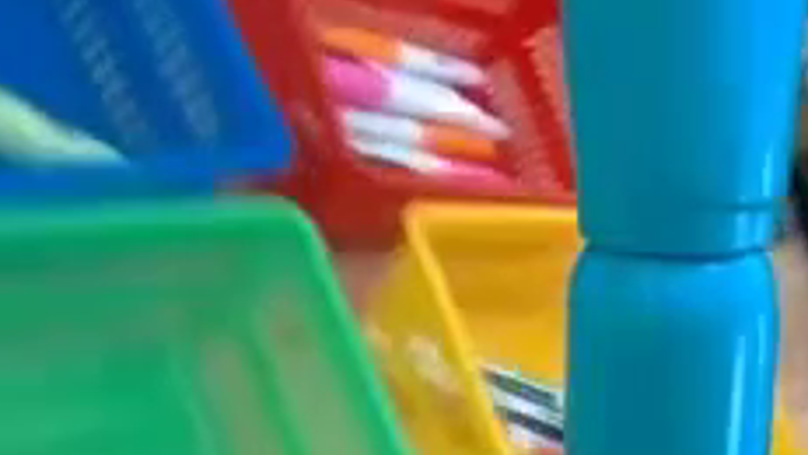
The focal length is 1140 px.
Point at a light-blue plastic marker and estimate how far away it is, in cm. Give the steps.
Position in the image: (676, 274)
Edges: (567, 418), (770, 422)
Apparent size = sqrt((770 - 567)^2 + (422 - 418)^2) = 203 px
Real size: about 1.6 cm
Depth = focal length * real size / apparent size = 1140 * 1.6 / 203 = 9.0 cm
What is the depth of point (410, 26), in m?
0.433
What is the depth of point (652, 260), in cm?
8.4
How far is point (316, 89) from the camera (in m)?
0.322
